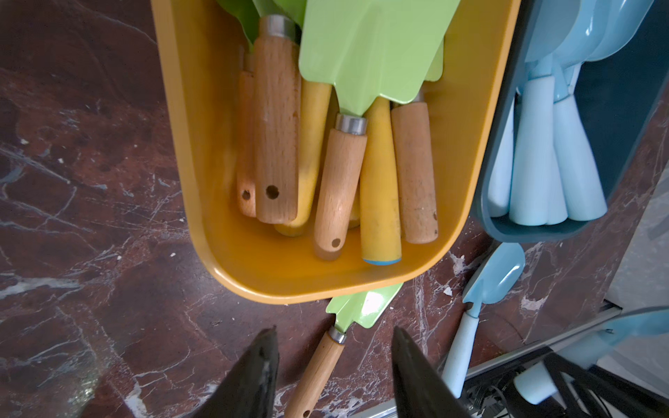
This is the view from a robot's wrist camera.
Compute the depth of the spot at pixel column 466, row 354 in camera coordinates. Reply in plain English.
The spot at pixel column 466, row 354 lies at roughly 0.302 meters from the camera.
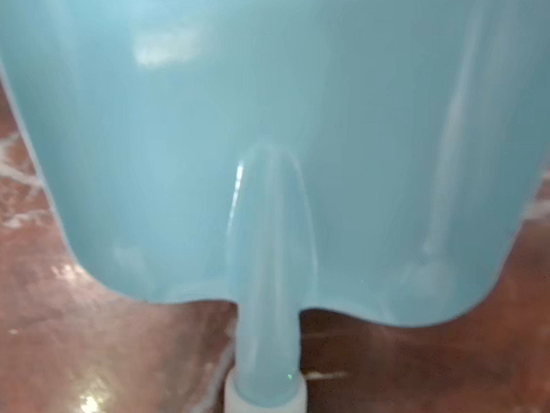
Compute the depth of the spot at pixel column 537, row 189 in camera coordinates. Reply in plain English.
The spot at pixel column 537, row 189 lies at roughly 0.074 meters from the camera.
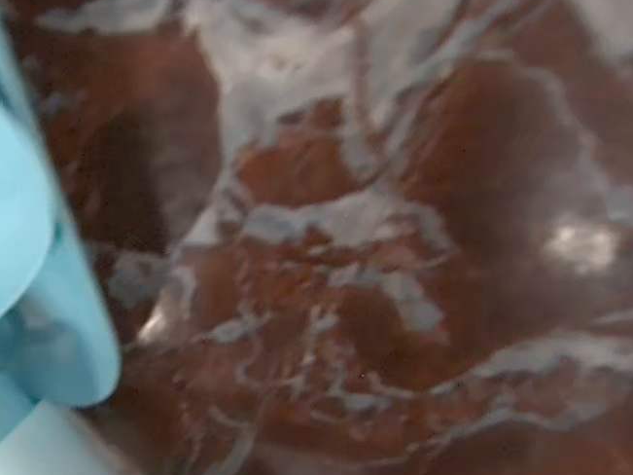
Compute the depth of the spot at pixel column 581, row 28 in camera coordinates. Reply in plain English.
The spot at pixel column 581, row 28 lies at roughly 0.081 meters from the camera.
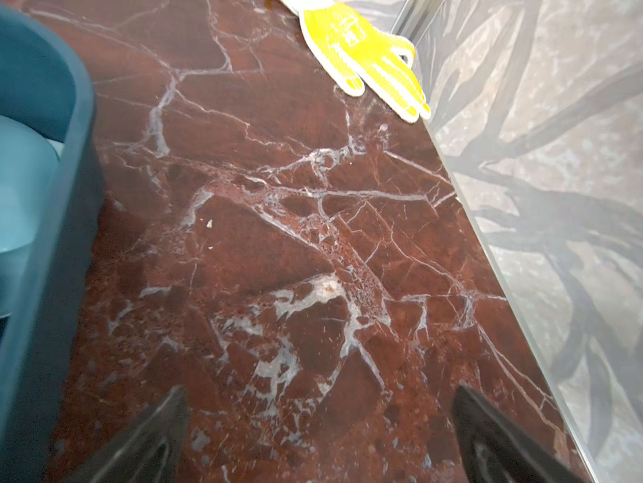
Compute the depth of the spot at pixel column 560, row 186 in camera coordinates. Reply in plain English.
The spot at pixel column 560, row 186 lies at roughly 0.283 meters from the camera.
